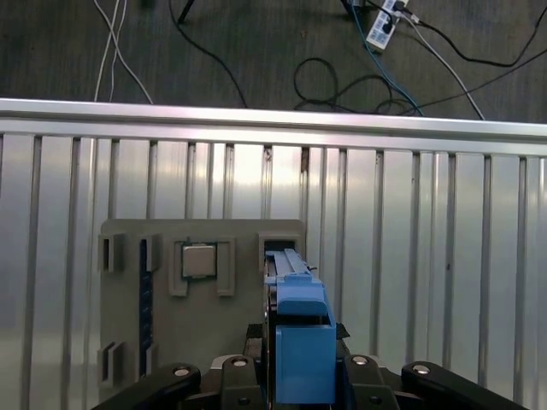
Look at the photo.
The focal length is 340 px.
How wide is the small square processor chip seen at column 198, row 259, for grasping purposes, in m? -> 0.032 metres.
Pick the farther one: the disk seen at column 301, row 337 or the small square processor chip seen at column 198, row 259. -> The small square processor chip.
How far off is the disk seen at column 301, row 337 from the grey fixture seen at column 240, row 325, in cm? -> 23.9 centimetres.
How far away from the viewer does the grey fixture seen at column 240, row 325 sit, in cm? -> 34.3 centimetres.
